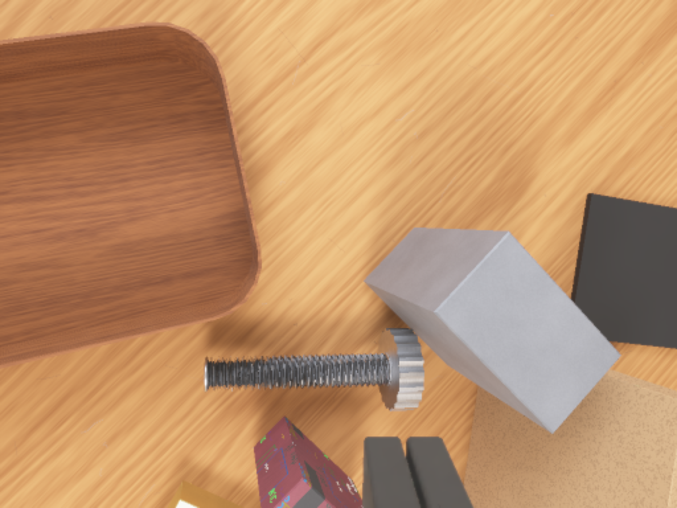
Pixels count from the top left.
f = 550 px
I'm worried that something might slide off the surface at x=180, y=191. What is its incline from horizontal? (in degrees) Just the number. 0
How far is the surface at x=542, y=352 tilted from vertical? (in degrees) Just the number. 90
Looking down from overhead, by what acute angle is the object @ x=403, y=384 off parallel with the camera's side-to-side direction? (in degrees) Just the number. 2
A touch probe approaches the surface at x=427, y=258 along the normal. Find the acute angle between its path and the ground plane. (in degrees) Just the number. 0
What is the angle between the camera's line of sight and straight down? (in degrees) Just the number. 12
